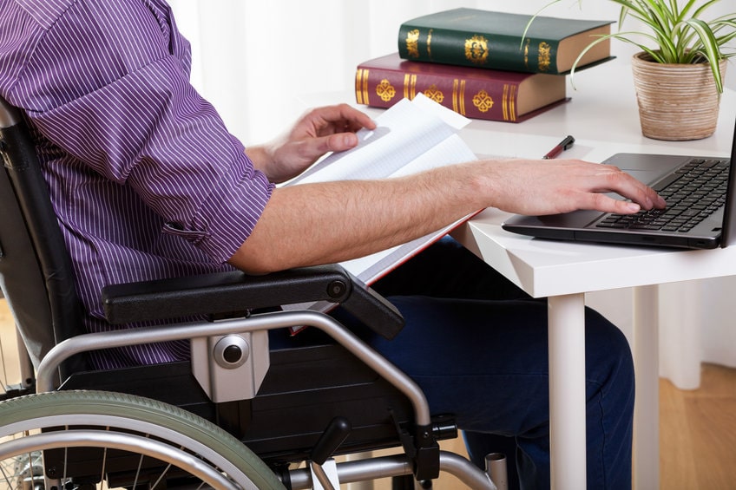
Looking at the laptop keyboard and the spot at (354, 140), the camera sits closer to the laptop keyboard.
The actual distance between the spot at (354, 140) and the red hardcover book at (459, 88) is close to 0.8 ft.
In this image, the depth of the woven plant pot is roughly 6.1 ft.
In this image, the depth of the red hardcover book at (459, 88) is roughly 6.6 ft.
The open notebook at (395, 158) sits 5.7 ft from the camera.
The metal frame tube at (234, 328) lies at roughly 4.9 ft from the camera.
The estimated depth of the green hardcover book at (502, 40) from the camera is 6.6 ft.
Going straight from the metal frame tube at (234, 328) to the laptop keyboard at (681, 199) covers 1.6 ft.
